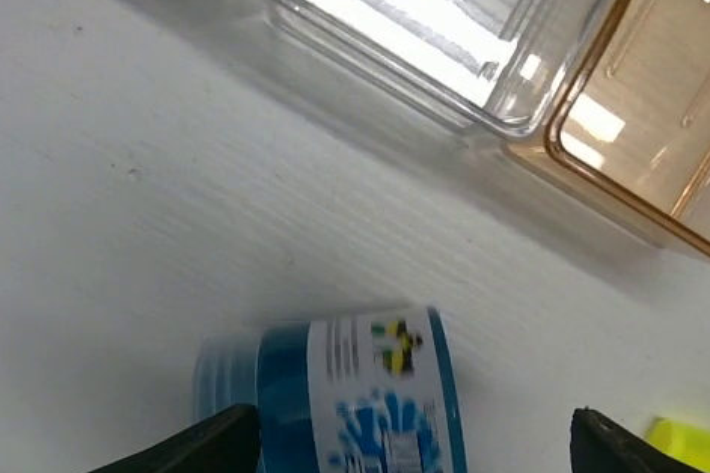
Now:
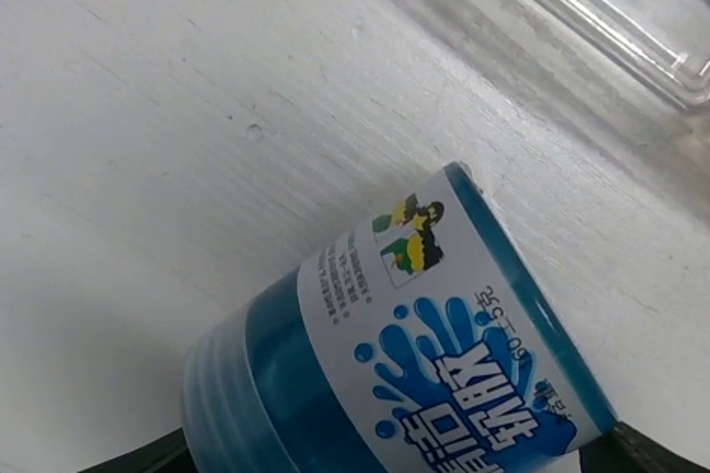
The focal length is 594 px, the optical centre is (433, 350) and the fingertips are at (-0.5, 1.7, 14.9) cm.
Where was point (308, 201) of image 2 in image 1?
[183, 225]
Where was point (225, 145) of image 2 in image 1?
[111, 186]
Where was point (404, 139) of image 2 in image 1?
[252, 170]
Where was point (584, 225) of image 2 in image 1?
[399, 223]
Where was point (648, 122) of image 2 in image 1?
[434, 142]
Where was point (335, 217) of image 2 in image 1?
[206, 237]
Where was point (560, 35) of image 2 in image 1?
[359, 86]
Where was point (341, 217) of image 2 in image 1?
[211, 237]
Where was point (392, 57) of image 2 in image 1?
[234, 110]
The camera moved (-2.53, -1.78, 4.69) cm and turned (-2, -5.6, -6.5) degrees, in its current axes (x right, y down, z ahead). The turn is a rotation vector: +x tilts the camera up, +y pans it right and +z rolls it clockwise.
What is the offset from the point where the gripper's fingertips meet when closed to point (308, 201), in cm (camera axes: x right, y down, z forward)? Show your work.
Same point in image 1: (183, 225)
Lens distortion: small
With the camera's turn undone = (183, 225) rotated by (2, 5.6, 6.5) degrees = (263, 184)
Shift in x = 263 - 308 = -45 px
Pixels from centre = 263 - 433 = -170 px
Depth = (focal length * move right - pixels from centre * move ahead) / shift = (594 * (-2.53) - (-170) * 4.69) / (-45) = (-1502.82 - (-797.3)) / (-45) = -705.52 / (-45) = 15.7 cm
Right of the camera = (x - centre x) * depth / focal length = (308 - 433) * 15.7 / 594 = -3.3 cm
Down from the camera = (y - centre y) * depth / focal length = (201 - 350) * 15.7 / 594 = -3.9 cm
Offset = (right, down, depth) - fingertips = (-3.3, -3.9, 15.7) - (-0.5, 1.7, 14.9) = (-2.8, -5.6, 0.8) cm
Between the fingers? no
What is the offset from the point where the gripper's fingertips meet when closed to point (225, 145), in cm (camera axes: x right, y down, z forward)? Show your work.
Same point in image 1: (111, 186)
Lens distortion: small, but there's too little parallax to triangulate reliably
Depth by eye: about 14.7 cm
Right of the camera = (x - centre x) * depth / focal length = (225 - 433) * 14.7 / 594 = -5.1 cm
Down from the camera = (y - centre y) * depth / focal length = (145 - 350) * 14.7 / 594 = -5.1 cm
Offset = (right, down, depth) - fingertips = (-5.1, -5.1, 14.7) - (-0.5, 1.7, 14.9) = (-4.6, -6.8, -0.2) cm
Between the fingers? no
